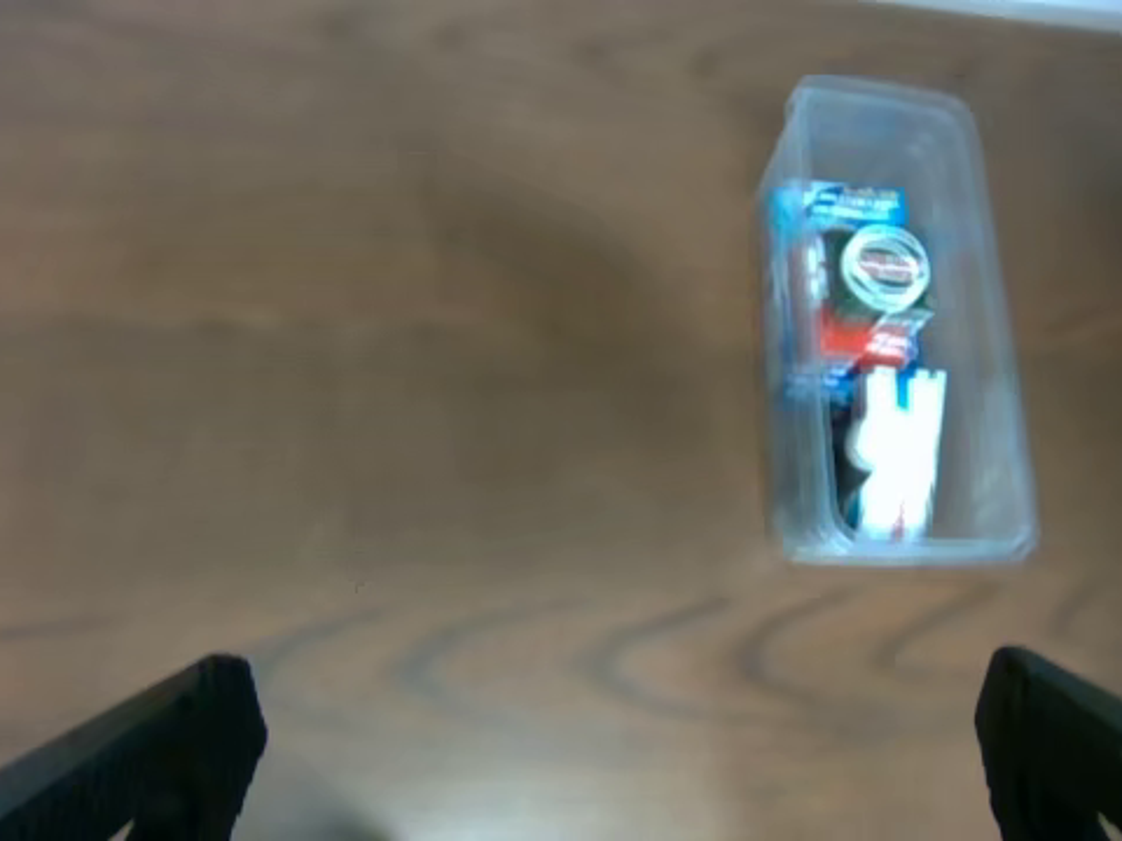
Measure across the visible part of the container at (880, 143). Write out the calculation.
Physical span: about 15.4 cm
Edge pixels: (765, 326), (1006, 315)
Apparent span = sqrt((1006 - 765)^2 + (326 - 315)^2) = 241 px
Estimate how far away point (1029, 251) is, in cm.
63.2
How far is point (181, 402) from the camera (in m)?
0.472
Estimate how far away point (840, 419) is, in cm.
51.5
